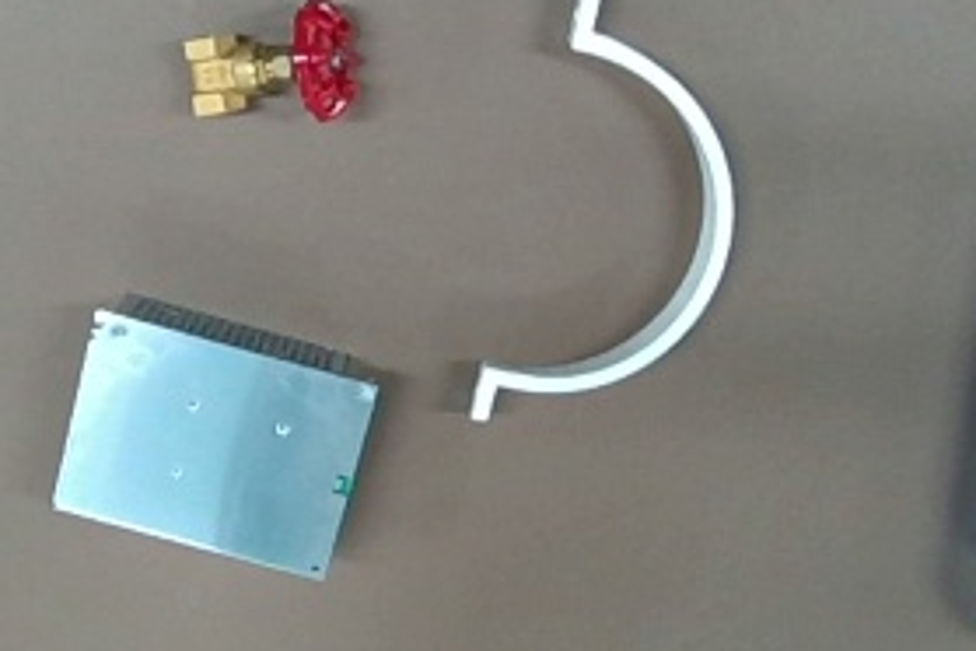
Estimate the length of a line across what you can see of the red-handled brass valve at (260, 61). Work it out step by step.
Real size: about 7.4 cm
Endpoints: (190, 61), (358, 61)
Size in the image = 358 - 190 = 168 px
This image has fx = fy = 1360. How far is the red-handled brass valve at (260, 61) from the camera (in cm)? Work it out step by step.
Depth = focal length * real size / size in the image = 1360 * 7.4 / 168 = 59.9 cm
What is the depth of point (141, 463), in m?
0.616
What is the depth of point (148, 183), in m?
0.629
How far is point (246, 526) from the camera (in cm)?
61.9
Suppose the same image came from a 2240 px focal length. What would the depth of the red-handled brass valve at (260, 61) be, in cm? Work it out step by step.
Depth = focal length * real size / size in the image = 2240 * 7.4 / 168 = 98.7 cm
